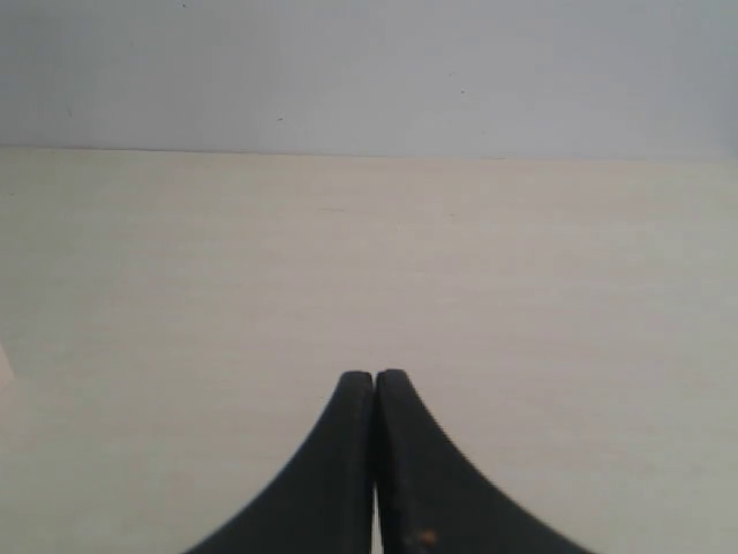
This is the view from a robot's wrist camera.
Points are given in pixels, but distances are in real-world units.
Between the spot at (160,312) and the spot at (549,260), how far is it?
In the real scene, the spot at (549,260) and the spot at (160,312) are separated by 12.9 inches, point to point.
How far does the camera sit from the spot at (189,496)?
From where the picture was taken, the spot at (189,496) is about 12.0 inches away.
how far apart the spot at (87,509) and the spot at (145,69)
Measured in 3D, the distance from the spot at (87,509) to the spot at (145,69) is 19.4 inches.
Please report the distance between the lens and the spot at (549,260).
Measured from the camera, the spot at (549,260) is 19.8 inches away.
